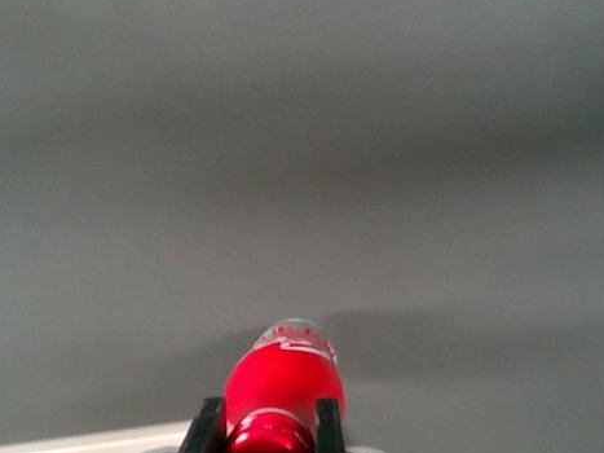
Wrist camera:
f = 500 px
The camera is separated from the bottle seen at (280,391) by 0.16 m.
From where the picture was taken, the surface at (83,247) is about 0.37 m away.
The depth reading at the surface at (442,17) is 0.37 m.
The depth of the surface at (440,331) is 0.36 m.
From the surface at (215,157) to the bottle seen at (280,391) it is 0.24 m.
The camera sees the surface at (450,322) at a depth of 0.36 m.
